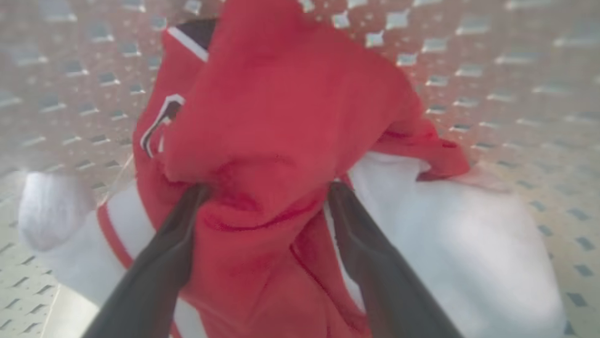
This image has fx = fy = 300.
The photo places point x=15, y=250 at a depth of 126 mm.
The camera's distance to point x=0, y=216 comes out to 111 mm.
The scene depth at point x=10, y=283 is 133 mm.
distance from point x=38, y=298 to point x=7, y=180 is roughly 93 mm
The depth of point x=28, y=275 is 141 mm.
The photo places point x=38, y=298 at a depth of 156 mm.
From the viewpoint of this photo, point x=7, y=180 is 106 mm away.
